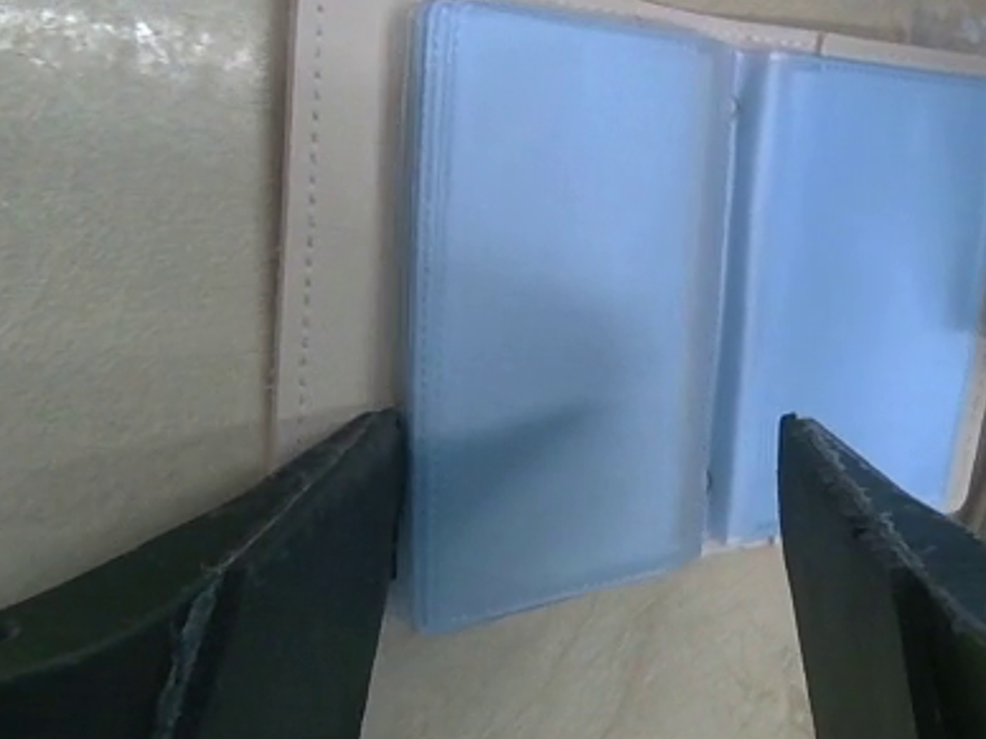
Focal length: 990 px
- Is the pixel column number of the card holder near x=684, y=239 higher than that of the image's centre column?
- yes
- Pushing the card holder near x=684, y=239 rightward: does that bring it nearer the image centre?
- no
